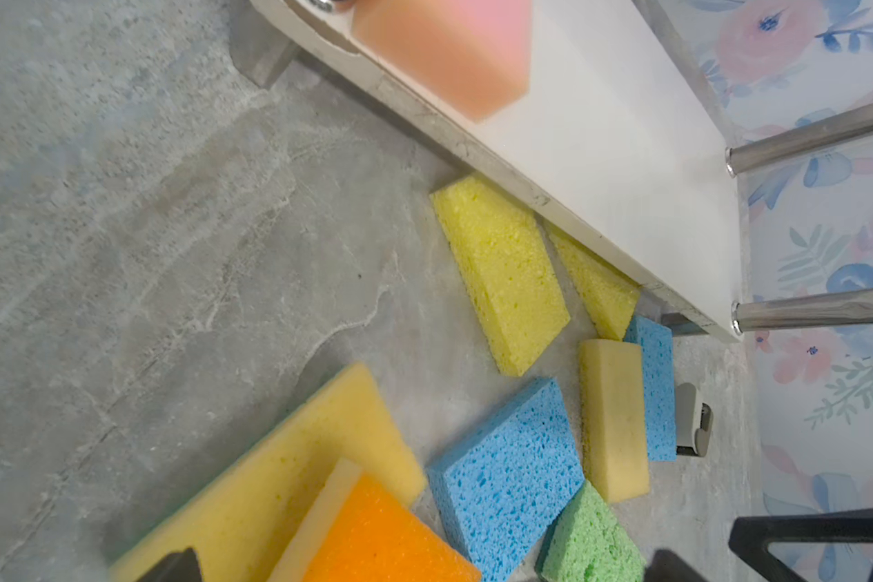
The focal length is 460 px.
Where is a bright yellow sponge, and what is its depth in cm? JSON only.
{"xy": [493, 234], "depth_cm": 29.4}
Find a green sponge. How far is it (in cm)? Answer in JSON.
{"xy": [590, 565], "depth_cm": 31.9}
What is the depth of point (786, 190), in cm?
79.1
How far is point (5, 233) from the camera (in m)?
0.152
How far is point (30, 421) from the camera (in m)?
0.151
